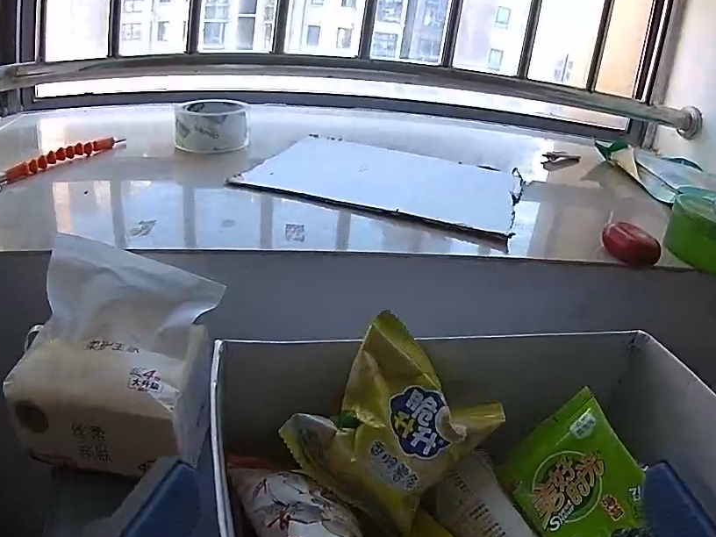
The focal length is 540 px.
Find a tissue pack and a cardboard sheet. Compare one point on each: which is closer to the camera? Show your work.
Tissue pack: at (111, 390), depth ≈ 28.9 cm
Cardboard sheet: at (383, 182), depth ≈ 54.2 cm
Depths: 28.9 < 54.2
Closer to the camera: tissue pack
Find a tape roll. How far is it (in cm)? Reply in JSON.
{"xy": [209, 125], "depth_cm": 56.8}
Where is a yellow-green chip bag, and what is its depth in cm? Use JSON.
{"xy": [399, 426], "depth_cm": 28.3}
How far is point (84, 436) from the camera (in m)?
0.294
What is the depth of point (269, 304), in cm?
40.7
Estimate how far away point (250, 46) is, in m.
0.700
